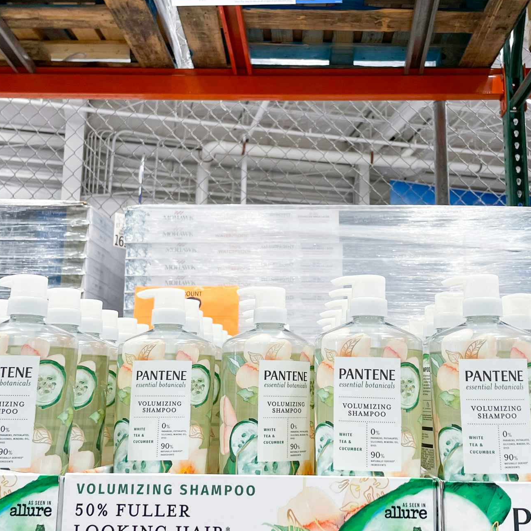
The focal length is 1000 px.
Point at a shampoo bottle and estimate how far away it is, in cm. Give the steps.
Position in the image: (487, 391)
Opposite edges: (480, 274), (493, 480)
Size in the image = sqrt((493 - 480)^2 + (480 - 274)^2) = 206 px
Actual size ≈ 19.2 cm
Distance = focal length * actual size / size in the image = 1000 * 19.2 / 206 = 93.2 cm
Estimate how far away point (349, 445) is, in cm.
92.1
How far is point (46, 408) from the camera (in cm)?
94.8
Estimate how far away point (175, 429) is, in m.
0.954
